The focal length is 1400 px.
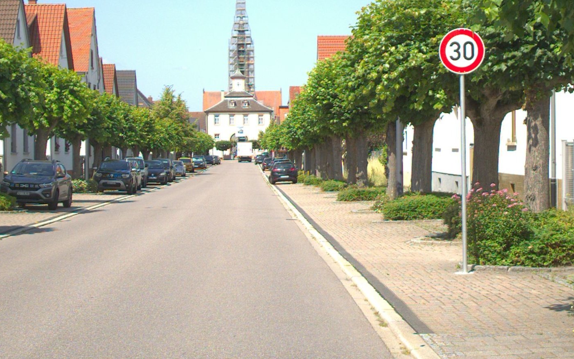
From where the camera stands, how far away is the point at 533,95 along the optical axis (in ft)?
65.5

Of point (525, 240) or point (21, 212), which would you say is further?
point (21, 212)

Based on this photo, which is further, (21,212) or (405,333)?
(21,212)

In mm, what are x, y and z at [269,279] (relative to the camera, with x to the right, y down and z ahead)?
(-237, 1354, 19084)

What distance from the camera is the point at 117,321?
1375 centimetres

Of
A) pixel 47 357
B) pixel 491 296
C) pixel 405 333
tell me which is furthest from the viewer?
pixel 491 296

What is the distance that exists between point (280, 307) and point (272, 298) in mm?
1186

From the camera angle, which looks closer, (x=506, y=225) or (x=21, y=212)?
(x=506, y=225)

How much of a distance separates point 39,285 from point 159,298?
9.08 feet

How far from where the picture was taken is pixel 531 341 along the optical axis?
40.4ft

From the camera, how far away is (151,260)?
22496 mm

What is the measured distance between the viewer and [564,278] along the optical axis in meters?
18.2

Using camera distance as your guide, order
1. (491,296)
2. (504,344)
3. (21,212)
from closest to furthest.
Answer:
1. (504,344)
2. (491,296)
3. (21,212)

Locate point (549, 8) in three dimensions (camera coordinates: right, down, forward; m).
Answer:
(2.00, -1.29, 10.60)

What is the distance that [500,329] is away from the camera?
43.6ft

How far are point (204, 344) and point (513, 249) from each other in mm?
7350

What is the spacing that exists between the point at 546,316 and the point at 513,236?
4330 mm

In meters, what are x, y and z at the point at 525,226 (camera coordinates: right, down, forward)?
(3.16, 0.61, 18.53)

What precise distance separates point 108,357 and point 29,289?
6.65 metres

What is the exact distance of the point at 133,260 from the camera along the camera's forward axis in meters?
22.6

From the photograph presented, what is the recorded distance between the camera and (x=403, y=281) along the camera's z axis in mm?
18653

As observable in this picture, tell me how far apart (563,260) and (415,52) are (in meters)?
6.23

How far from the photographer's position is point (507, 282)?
17976 millimetres
